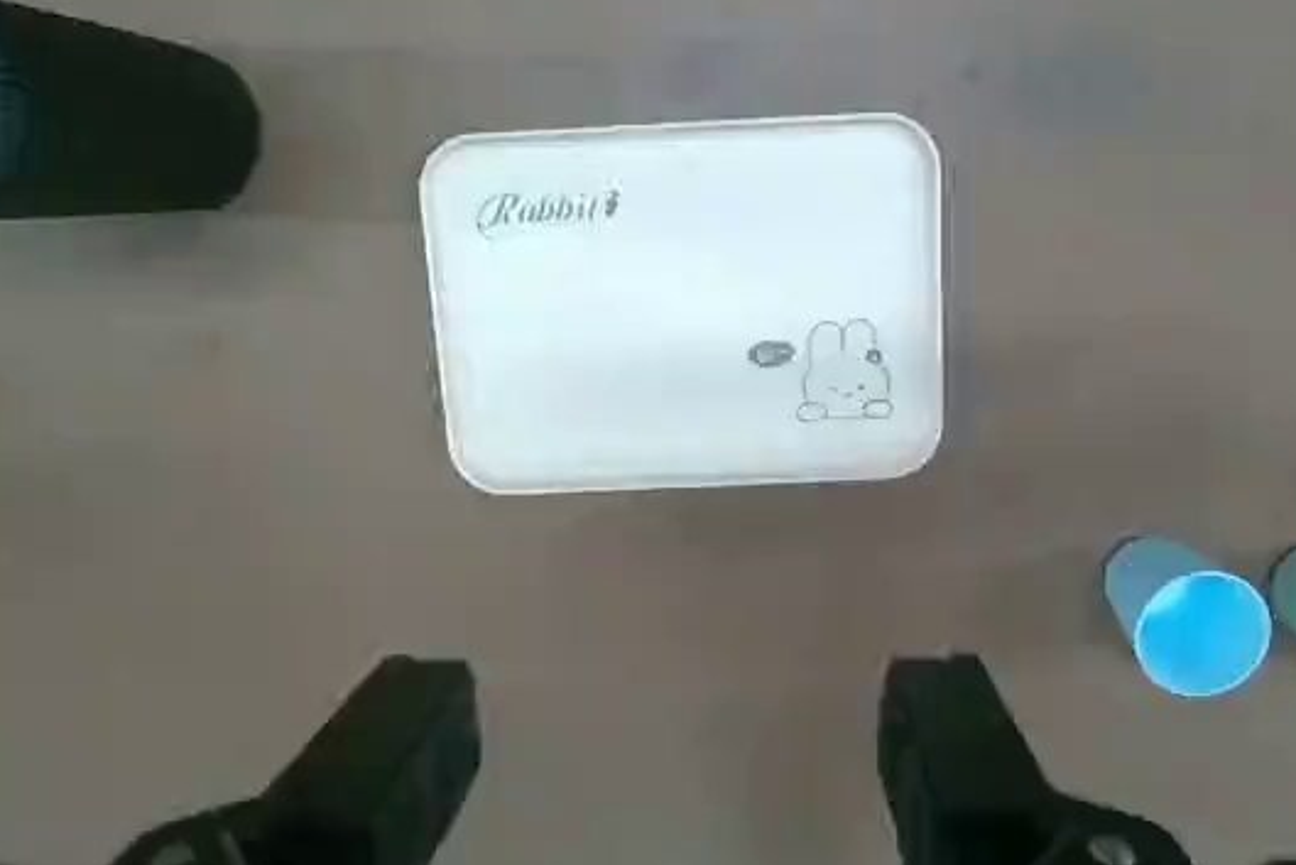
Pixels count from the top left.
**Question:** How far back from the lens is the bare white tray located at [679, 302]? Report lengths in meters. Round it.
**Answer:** 0.58 m.

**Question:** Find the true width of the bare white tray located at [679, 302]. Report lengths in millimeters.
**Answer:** 223 mm.

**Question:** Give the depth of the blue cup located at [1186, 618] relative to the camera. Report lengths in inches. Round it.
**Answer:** 21 in.

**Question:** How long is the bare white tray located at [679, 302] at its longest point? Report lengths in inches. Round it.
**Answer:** 12 in.

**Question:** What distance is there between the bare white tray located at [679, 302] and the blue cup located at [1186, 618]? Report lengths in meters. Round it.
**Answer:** 0.35 m.

